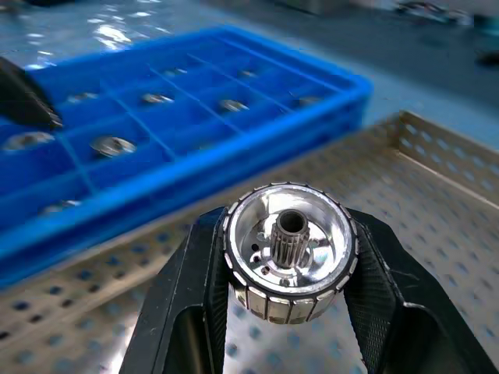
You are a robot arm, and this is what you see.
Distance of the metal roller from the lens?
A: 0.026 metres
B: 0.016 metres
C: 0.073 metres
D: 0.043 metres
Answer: C
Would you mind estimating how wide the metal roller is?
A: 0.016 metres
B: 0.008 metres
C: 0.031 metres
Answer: C
